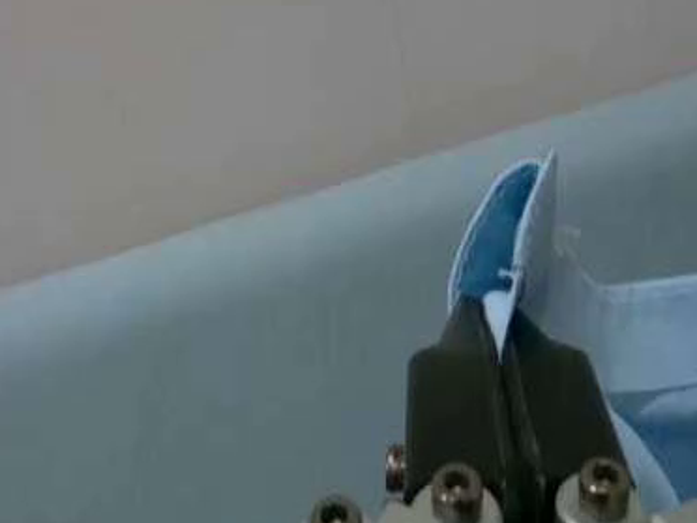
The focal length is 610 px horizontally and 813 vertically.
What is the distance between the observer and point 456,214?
57.5 cm

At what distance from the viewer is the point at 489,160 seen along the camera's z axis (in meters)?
0.59

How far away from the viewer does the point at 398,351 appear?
580 mm

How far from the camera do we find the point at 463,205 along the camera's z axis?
1.886 ft
